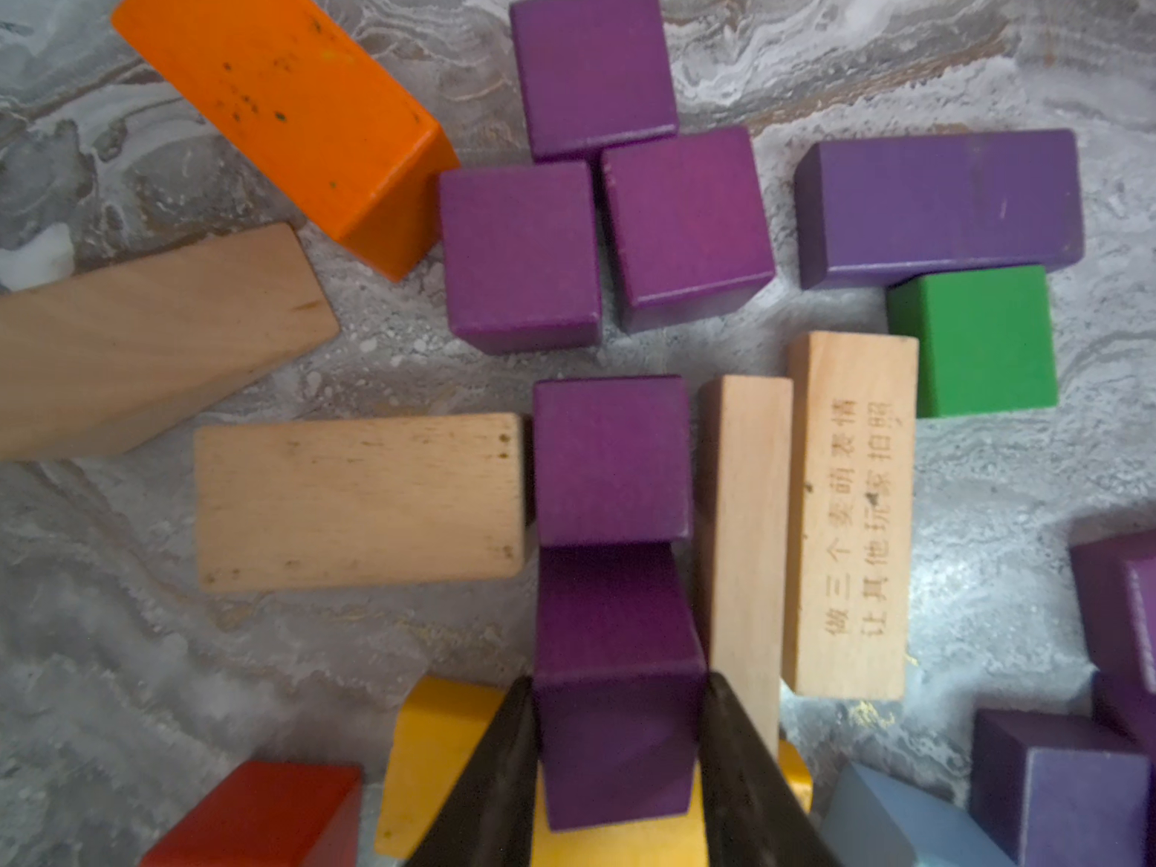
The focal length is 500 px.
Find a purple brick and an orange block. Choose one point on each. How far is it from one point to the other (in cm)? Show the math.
Purple brick: pixel (905, 206), depth ≈ 11.2 cm
Orange block: pixel (236, 39), depth ≈ 9.4 cm
Difference in the image plane ≈ 13.8 cm
Depth difference = 11.2 − 9.4 = 1.8 cm
Distance = √(difference in the image plane² + depth difference²) = √(13.8² + 1.8²) = 13.9 cm
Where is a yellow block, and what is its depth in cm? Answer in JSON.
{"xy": [444, 716], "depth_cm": 10.6}
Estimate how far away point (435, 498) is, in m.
0.093
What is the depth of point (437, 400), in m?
0.123
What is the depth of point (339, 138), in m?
0.094
